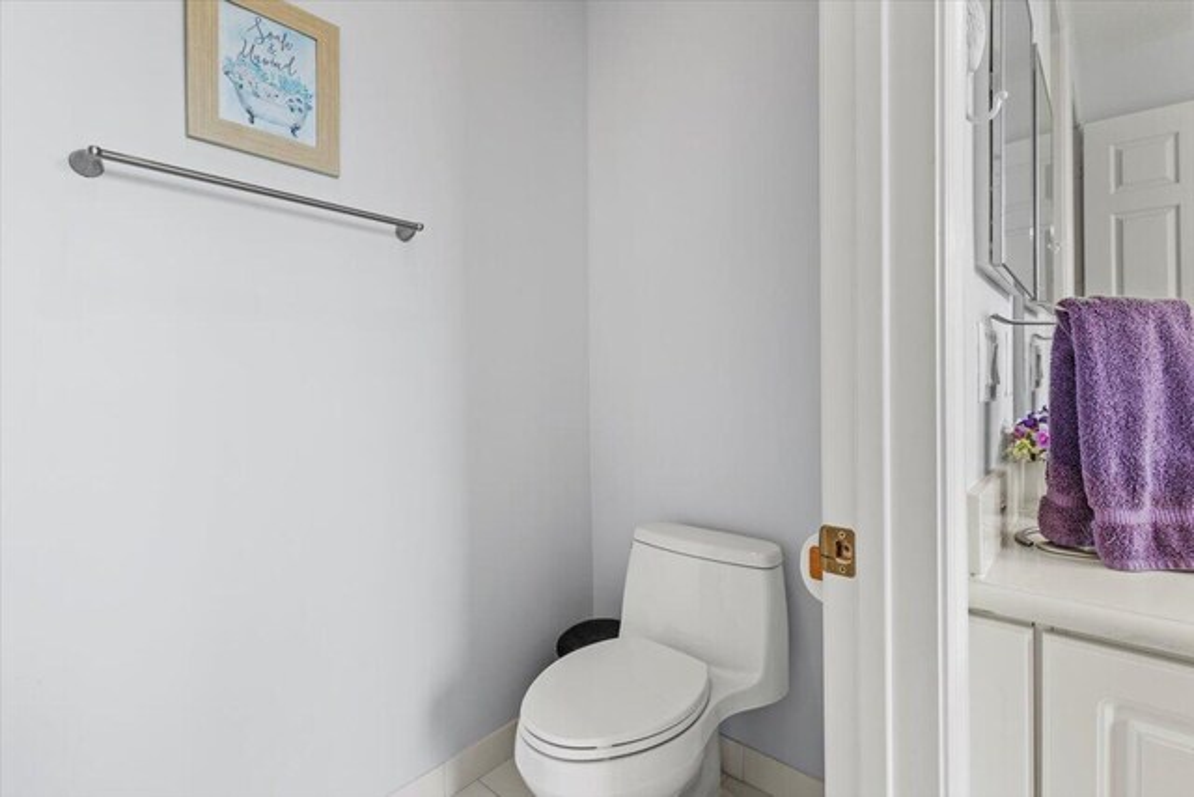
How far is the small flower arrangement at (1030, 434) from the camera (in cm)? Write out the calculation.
Opposite edges: (1042, 406), (1042, 460)
Physical size ≈ 11.2 cm
Apparent size = 460 - 406 = 54 px
Focal length ≈ 620 px
Distance = focal length · physical size / apparent size = 620 · 11.2 / 54 = 128.6 cm
